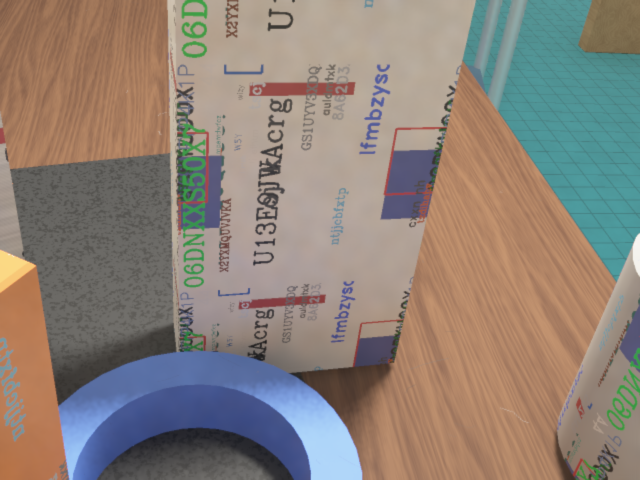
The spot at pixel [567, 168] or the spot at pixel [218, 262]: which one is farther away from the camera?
spot at pixel [567, 168]
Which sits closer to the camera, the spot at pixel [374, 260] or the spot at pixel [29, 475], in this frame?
spot at pixel [29, 475]
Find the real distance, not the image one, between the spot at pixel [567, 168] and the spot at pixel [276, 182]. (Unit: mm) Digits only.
1568
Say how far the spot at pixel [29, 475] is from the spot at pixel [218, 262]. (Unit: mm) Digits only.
143
